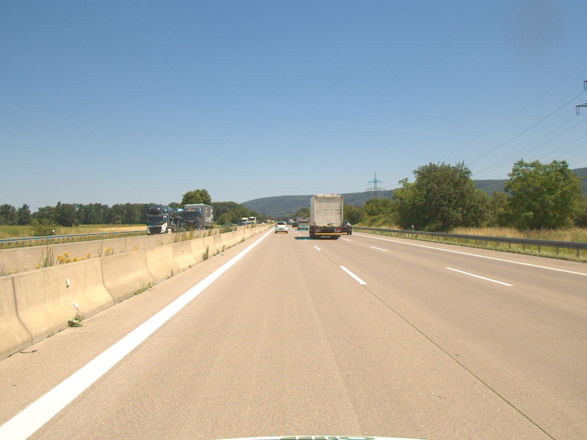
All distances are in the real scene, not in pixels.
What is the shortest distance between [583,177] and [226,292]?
57613mm

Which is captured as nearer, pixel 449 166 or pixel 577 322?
pixel 577 322

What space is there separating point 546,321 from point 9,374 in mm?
7671

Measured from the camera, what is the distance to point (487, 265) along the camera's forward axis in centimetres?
2237

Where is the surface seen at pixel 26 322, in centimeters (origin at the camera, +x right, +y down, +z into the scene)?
(-330, 121, 735)

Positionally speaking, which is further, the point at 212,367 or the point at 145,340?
the point at 145,340

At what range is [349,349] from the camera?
23.5ft

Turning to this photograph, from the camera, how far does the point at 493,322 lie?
9.33 metres

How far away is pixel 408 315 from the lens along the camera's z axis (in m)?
9.84

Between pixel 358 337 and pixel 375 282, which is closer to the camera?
pixel 358 337

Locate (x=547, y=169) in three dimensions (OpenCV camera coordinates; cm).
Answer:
(2647, -498, 6155)

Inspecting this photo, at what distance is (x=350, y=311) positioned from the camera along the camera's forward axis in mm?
10281

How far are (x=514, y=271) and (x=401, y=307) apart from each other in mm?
9788

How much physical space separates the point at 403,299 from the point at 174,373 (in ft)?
22.5

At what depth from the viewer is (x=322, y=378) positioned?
5832 mm

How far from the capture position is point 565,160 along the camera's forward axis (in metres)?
61.4

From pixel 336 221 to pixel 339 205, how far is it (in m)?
1.38

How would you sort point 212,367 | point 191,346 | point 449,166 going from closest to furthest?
1. point 212,367
2. point 191,346
3. point 449,166

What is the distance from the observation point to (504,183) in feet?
207

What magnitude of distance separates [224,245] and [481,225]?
54.4m

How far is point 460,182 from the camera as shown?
7842cm

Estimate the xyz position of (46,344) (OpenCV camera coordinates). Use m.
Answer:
(-3.06, 1.48, 7.37)

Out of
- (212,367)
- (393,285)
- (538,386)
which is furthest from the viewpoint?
(393,285)
